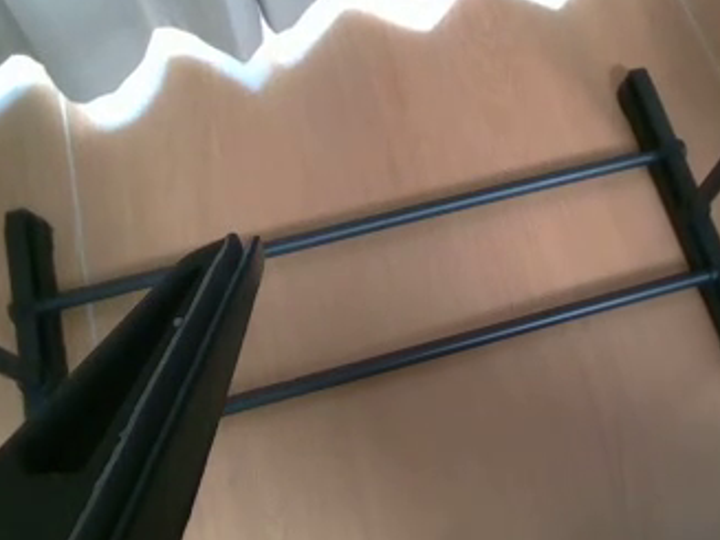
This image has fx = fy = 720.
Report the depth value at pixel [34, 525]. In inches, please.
Roughly 5.0 inches.
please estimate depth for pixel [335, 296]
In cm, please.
Looks like 82.8 centimetres.
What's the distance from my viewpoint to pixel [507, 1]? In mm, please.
969 millimetres from the camera.
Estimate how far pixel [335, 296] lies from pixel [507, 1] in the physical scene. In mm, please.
roughly 481 millimetres
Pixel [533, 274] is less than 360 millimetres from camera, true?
No.
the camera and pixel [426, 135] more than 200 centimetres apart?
No.
